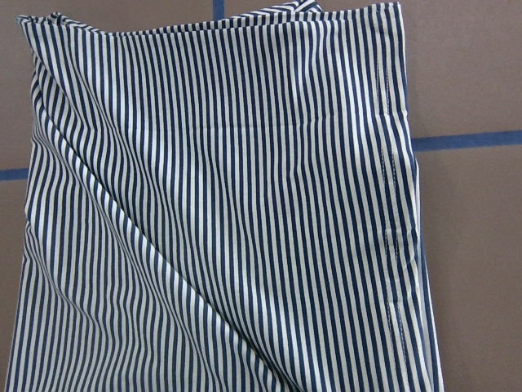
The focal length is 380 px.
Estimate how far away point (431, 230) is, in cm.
26.1
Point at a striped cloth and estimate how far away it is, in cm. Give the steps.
Pixel: (223, 241)
Edges: (27, 196), (418, 196)
Size in the image = 418 − 27 = 391 px
Actual size ≈ 30.3 cm
Depth = focal length × actual size ÷ size in the image = 380 × 30.3 ÷ 391 = 29.4 cm
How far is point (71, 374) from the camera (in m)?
0.29
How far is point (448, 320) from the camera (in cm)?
25.2
